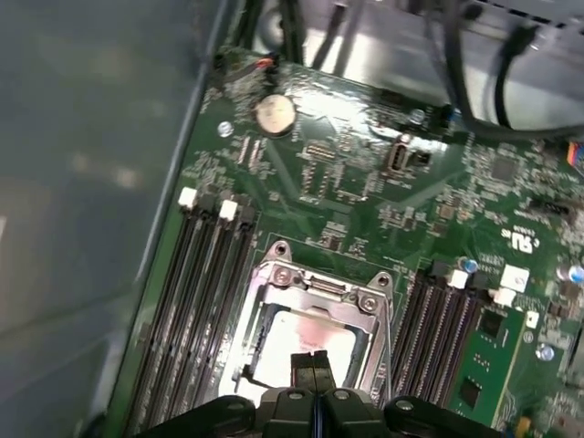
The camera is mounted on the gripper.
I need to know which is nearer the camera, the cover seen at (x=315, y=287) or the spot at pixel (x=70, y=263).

The spot at pixel (x=70, y=263)

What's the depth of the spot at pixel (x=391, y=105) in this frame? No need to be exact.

19 centimetres

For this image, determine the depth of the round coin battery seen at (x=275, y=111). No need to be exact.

18 centimetres

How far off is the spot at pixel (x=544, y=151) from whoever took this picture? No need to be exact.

19 centimetres

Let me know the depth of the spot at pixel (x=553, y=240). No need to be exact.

19 centimetres

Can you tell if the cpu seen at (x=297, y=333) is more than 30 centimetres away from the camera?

No

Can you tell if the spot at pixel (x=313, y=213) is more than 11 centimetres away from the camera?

Yes

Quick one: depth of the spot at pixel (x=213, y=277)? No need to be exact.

19 centimetres

